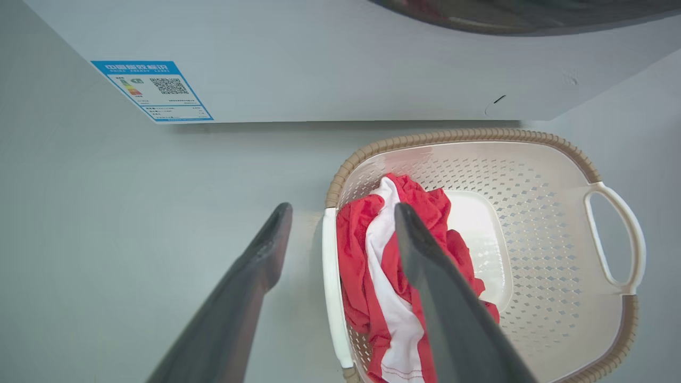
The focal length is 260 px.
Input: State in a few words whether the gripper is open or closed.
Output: The gripper is open
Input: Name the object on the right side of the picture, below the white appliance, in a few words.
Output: A white laundry basket
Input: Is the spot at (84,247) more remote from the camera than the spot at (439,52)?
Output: yes
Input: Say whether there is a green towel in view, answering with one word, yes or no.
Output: No
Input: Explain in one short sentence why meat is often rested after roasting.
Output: Resting lets the juices settle back through the meat so it stays moist when cut.
